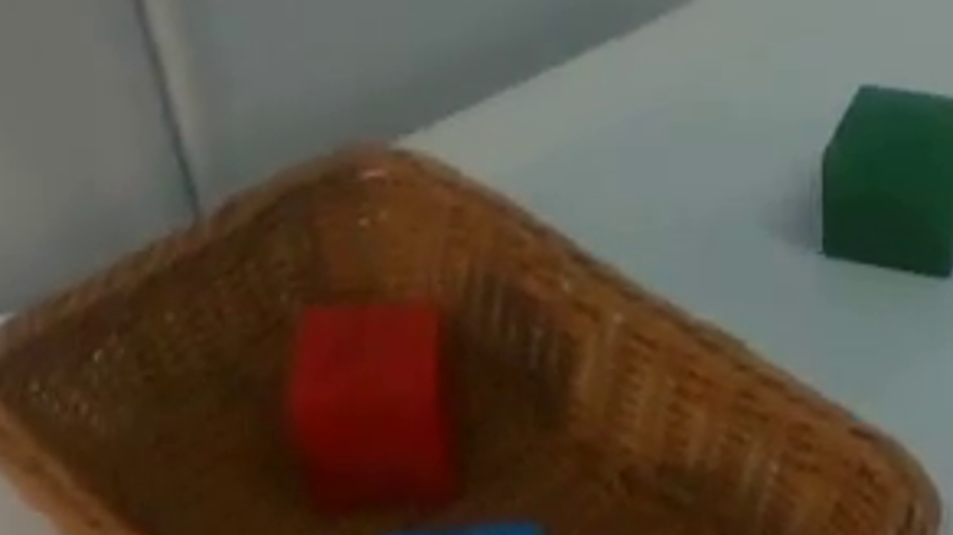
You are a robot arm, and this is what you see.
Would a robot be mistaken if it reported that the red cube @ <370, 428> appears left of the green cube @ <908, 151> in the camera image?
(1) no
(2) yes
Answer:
1
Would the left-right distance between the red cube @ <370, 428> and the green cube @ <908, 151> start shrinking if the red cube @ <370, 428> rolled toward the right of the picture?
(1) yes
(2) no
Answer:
1
